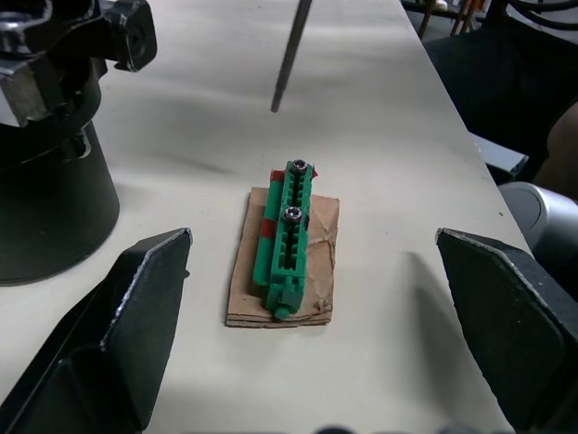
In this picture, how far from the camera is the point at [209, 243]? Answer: roughly 0.112m
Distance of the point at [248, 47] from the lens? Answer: roughly 0.216m
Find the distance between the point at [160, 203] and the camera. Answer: roughly 0.122m
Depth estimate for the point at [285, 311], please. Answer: roughly 0.091m
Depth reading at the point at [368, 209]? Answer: roughly 0.127m
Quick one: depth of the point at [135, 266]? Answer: roughly 0.074m
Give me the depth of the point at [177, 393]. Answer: roughly 0.081m
